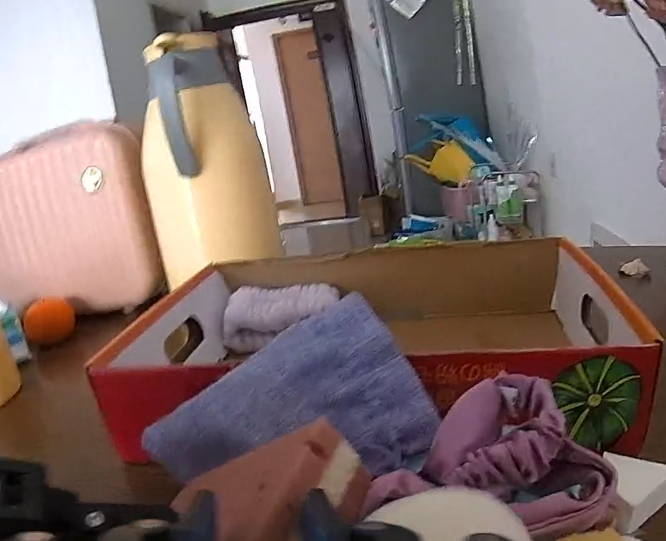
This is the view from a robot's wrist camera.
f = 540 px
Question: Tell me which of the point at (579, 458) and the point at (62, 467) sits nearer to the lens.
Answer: The point at (579, 458)

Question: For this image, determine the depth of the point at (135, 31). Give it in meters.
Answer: 2.98m

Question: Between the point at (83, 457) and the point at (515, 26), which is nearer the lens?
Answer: The point at (83, 457)

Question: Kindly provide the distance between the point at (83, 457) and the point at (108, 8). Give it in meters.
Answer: 3.09m

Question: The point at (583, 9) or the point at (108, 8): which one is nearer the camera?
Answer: The point at (583, 9)

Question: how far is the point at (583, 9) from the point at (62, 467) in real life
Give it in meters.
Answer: 1.58m

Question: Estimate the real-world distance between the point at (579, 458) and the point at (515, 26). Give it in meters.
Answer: 2.22m

